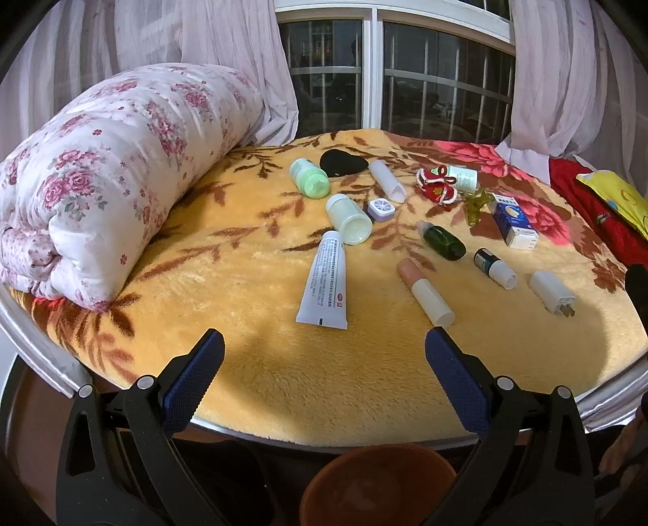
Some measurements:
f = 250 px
Query: Distance from camera: which is greater, the yellow floral blanket located at column 263, row 364 or the white tube located at column 325, row 281?
Result: Between the yellow floral blanket located at column 263, row 364 and the white tube located at column 325, row 281, the more distant from the lens is the white tube.
Query: Is the pale jar located at column 349, row 219 at a shallower depth than the pink-and-white stick located at column 425, row 292? (yes/no)
Result: no
Query: In three-dimensional space, how far apart are the dark green bottle located at column 444, row 241 and the white tube located at column 325, row 281?
Result: The segment joining the dark green bottle located at column 444, row 241 and the white tube located at column 325, row 281 has a length of 15.3 cm.
Query: Is the spot at column 125, row 147 less than 7.7 cm from the camera? (yes/no)
Result: no
Query: Which would the camera see as farther away: the spot at column 222, row 300 or the blue-white box located at column 513, row 221?
Result: Looking at the spot at column 222, row 300 and the blue-white box located at column 513, row 221, the one further back is the blue-white box located at column 513, row 221.
Query: Quick sanity check: the dark green bottle located at column 444, row 241 more than 60 cm out from the camera? (yes/no)
Result: no
Query: Which is more close to camera, the spot at column 158, row 300 or the spot at column 436, row 256?
Result: Depth-wise, of the spot at column 158, row 300 and the spot at column 436, row 256, the nearer is the spot at column 158, row 300.
Query: I'd like to know which is nearer the camera: the spot at column 175, row 289 or the spot at column 423, row 262.
Result: Checking the spot at column 175, row 289 against the spot at column 423, row 262, the one with less depth is the spot at column 175, row 289.
